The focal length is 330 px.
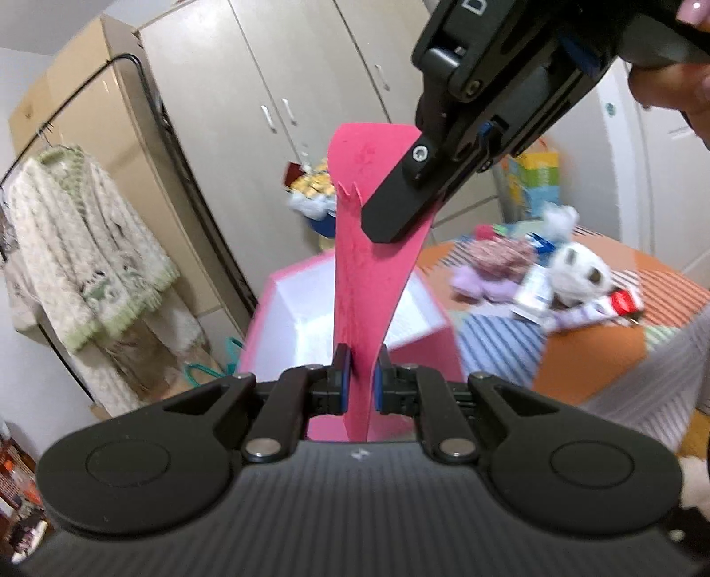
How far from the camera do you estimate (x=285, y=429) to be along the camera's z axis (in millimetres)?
65

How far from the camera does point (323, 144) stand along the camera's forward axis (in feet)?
3.555

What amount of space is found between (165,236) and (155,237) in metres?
0.077

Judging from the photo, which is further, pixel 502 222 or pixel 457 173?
pixel 502 222

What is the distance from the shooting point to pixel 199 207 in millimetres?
1155

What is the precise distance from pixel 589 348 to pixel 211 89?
122.3 centimetres

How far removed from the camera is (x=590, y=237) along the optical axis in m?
0.475

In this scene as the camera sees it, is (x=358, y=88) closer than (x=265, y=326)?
No

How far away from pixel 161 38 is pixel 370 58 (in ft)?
2.590

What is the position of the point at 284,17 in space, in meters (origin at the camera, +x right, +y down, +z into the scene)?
(-0.265, -0.914, 0.896)

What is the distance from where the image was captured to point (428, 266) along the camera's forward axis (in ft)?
2.020

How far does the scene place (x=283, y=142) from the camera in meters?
1.050

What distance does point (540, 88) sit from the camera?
0.103 metres

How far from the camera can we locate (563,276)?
34.0 cm

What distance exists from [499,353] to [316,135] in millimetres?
966

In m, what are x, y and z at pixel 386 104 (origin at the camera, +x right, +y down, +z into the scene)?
(0.098, -0.610, 1.084)

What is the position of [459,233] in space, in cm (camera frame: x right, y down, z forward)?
(41.3, -16.6, 130.9)

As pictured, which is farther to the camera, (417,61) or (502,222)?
(502,222)

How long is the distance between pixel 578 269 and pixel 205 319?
1339 mm

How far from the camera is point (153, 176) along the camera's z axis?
1.060 metres

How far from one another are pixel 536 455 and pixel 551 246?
504mm

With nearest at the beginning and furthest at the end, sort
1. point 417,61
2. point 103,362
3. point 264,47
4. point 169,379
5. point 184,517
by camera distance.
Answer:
point 184,517
point 417,61
point 103,362
point 264,47
point 169,379

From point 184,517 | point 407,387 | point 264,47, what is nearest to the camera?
point 184,517
